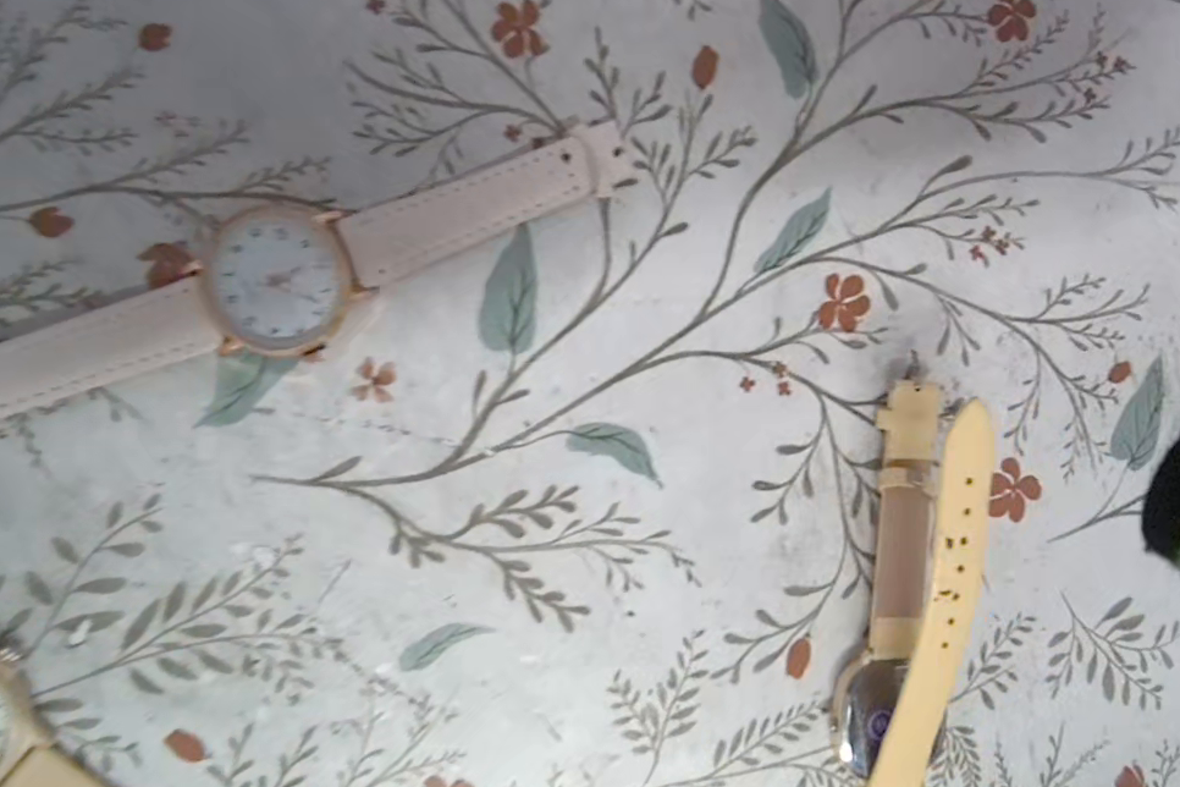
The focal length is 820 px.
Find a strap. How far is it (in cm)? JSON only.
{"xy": [435, 224], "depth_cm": 18.9}
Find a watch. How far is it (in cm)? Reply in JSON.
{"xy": [280, 290], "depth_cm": 18.3}
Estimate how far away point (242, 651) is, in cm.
19.1
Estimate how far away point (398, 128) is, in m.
0.186
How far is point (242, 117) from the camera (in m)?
0.179
